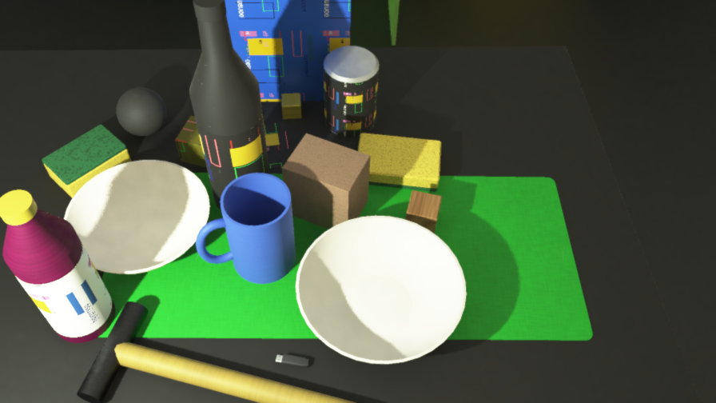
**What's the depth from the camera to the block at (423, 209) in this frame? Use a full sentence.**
From where the picture was taken, the block at (423, 209) is about 81.1 centimeters away.

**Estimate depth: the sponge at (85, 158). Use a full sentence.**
The sponge at (85, 158) appears at a camera distance of 85.3 centimeters.

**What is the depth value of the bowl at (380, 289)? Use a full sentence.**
The distance between the lens and the bowl at (380, 289) is 77.8 centimeters.

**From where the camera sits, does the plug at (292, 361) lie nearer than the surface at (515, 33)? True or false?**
true

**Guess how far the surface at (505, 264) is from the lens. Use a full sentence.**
The depth of the surface at (505, 264) is 81.0 centimeters.

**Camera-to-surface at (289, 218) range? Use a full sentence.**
Measured from the camera, the surface at (289, 218) is 72.6 centimeters away.

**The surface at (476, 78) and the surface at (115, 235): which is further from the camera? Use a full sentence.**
In this photo, of the surface at (476, 78) and the surface at (115, 235), the more distant one is the surface at (476, 78).

